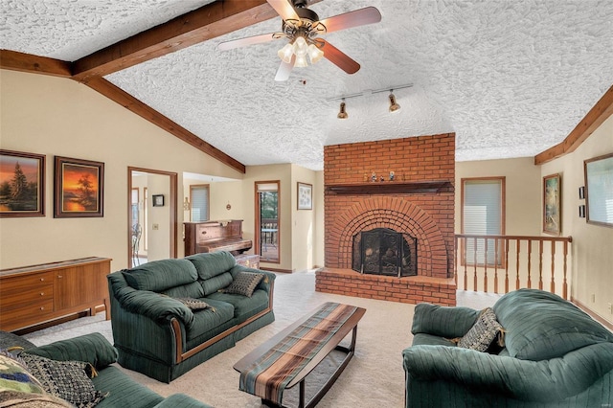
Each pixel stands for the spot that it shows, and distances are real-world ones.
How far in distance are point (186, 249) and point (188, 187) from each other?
2.75 meters

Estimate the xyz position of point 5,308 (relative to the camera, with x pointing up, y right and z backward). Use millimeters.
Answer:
(-1058, -3039, -2967)

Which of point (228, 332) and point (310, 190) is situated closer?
point (228, 332)

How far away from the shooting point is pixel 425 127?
434 centimetres

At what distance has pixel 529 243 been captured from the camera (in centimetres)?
452

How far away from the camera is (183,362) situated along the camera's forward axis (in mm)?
2482

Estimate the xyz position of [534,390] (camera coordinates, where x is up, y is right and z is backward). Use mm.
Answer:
(-829, 1017, -1309)

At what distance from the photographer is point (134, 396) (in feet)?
5.24

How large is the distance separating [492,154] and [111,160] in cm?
644

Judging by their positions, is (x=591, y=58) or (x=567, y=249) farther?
(x=567, y=249)

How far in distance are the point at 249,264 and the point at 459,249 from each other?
433 centimetres

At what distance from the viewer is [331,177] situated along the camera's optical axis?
17.4ft

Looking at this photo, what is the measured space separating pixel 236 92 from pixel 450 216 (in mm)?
3592

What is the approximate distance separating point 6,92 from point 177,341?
134 inches

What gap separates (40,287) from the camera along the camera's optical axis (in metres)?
3.22

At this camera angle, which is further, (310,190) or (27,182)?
(310,190)

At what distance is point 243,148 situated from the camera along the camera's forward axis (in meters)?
5.86

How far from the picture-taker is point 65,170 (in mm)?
3771

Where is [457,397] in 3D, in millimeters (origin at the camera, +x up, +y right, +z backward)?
(-962, 748, -1459)

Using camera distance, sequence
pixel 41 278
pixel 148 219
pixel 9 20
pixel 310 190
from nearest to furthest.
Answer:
pixel 9 20 < pixel 41 278 < pixel 148 219 < pixel 310 190

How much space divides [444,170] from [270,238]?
4004 mm

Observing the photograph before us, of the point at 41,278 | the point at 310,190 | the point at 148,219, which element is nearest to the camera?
the point at 41,278

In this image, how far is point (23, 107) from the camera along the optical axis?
3.40m
